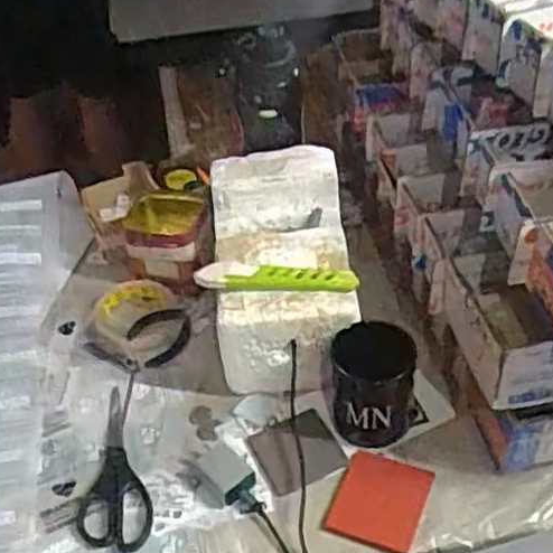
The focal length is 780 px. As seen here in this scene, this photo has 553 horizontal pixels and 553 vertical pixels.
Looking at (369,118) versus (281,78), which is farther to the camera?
(369,118)

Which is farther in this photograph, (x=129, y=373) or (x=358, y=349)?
(x=129, y=373)

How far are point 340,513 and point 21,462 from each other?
12.85 inches

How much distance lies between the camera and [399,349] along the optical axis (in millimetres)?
741

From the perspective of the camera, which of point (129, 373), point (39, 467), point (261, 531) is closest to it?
point (261, 531)

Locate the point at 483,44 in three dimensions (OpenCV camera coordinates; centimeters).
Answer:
(21.0, -23.6, 79.8)

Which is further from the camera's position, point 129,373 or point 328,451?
point 129,373

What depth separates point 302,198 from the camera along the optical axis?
86.9 cm

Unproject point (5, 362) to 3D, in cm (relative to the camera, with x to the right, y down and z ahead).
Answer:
(-30.8, 9.7, 89.1)

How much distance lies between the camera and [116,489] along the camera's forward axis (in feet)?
2.461

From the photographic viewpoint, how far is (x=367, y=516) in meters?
0.708

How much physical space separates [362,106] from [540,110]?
0.982 feet

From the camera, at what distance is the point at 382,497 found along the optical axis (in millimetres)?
721

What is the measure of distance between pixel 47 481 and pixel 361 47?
68.0 centimetres

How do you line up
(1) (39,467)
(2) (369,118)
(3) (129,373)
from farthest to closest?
(2) (369,118) > (3) (129,373) > (1) (39,467)

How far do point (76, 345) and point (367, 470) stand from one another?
378mm

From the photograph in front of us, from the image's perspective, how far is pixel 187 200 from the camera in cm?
99.6

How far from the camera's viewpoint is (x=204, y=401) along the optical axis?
83.1cm

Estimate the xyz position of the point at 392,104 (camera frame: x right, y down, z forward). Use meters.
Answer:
(0.147, -0.217, 0.992)

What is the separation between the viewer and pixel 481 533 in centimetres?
69.4

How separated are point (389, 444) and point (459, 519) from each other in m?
0.105

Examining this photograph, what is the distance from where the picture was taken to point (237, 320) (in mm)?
761

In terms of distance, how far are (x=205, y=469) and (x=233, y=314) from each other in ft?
0.500
